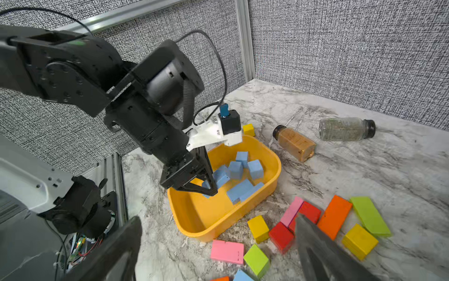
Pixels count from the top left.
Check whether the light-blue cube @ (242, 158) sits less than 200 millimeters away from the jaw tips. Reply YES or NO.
NO

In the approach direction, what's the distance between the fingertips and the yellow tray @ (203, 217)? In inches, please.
Ignoring sideways offset, the yellow tray @ (203, 217) is ahead of the fingertips along the gripper's axis by 7.2 inches.

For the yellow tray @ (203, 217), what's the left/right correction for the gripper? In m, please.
Centering the tool tip on the yellow tray @ (203, 217) calls for a sideways translation of 0.037 meters to the left.

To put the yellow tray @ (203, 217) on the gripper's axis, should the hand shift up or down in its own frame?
In the gripper's own frame, the vertical direction toward the yellow tray @ (203, 217) is down.

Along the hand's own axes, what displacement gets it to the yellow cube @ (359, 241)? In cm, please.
Measured from the fingertips in the gripper frame, the yellow cube @ (359, 241) lies 21.3 centimeters to the right, 15.3 centimeters down and 8.6 centimeters forward.

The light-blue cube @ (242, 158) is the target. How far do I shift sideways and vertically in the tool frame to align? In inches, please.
To line the gripper up with the light-blue cube @ (242, 158) in its own frame, it should move 2.4 inches to the right and 5.8 inches down.

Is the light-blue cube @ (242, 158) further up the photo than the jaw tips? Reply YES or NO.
YES.

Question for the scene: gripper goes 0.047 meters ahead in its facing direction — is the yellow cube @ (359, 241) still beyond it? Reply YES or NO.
YES

